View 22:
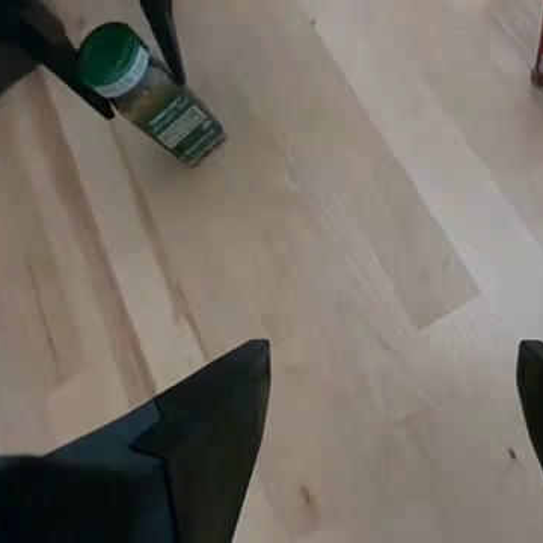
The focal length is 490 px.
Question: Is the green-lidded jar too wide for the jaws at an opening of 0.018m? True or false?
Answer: True

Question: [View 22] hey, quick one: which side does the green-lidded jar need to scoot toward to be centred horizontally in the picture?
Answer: Right

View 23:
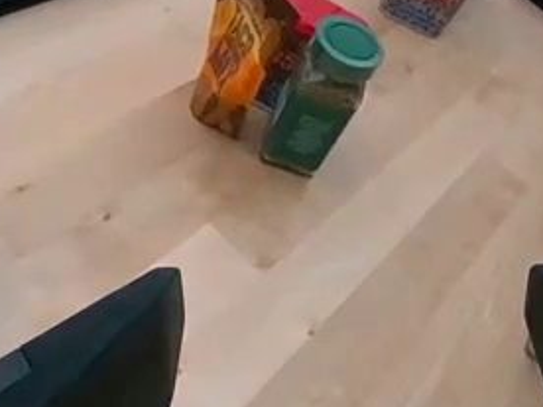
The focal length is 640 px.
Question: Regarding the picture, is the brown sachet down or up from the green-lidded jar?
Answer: Up

